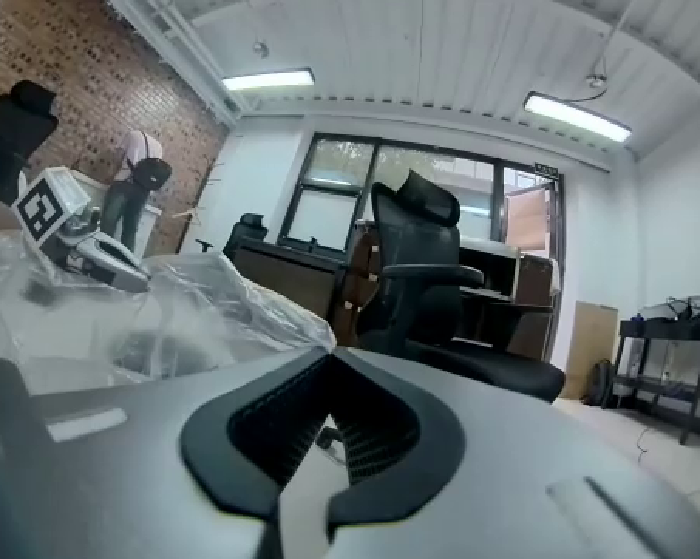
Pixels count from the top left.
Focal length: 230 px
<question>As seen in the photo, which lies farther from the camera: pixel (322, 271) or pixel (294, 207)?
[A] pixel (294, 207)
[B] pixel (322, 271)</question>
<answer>A</answer>
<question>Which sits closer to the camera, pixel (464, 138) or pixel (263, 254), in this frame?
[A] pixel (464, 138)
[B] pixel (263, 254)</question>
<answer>B</answer>
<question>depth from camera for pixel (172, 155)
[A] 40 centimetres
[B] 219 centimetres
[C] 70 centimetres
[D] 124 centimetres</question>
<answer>B</answer>
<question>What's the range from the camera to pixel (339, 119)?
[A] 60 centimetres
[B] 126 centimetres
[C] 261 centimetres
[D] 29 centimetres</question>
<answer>C</answer>
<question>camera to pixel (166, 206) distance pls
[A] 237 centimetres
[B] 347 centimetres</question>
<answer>A</answer>
